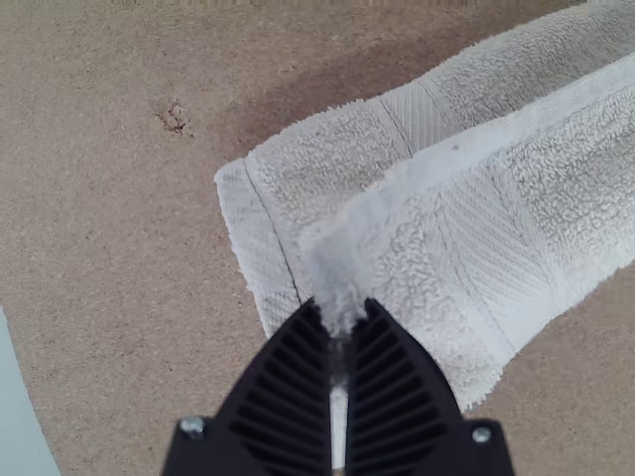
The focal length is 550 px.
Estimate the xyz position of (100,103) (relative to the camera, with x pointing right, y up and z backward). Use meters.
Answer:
(-0.111, 0.066, -0.220)

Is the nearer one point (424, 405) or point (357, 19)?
point (424, 405)

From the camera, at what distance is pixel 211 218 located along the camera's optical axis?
0.710ft

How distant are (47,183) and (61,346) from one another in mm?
76

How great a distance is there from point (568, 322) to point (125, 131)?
0.679 feet

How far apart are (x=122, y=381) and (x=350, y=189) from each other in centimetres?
13.3

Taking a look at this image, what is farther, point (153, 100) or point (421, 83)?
point (153, 100)

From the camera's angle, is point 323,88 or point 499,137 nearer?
point 499,137

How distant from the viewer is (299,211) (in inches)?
6.82

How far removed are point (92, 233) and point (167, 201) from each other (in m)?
0.04

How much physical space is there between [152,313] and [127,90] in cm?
10.0

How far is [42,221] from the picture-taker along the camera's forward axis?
220mm

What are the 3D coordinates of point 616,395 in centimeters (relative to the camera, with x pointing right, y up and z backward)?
(12.3, -6.6, -20.8)

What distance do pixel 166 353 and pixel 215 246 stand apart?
50mm

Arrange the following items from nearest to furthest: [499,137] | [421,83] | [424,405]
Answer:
1. [424,405]
2. [499,137]
3. [421,83]

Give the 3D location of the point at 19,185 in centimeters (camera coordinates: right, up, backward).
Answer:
(-15.8, 3.0, -22.2)

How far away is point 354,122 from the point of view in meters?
0.18

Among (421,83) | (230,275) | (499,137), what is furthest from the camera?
(230,275)

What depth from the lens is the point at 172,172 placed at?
0.22 meters

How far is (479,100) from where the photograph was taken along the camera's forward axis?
0.17 metres

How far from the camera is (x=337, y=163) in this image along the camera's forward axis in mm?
175

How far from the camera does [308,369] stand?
0.10 metres

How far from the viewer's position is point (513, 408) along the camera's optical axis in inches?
8.26
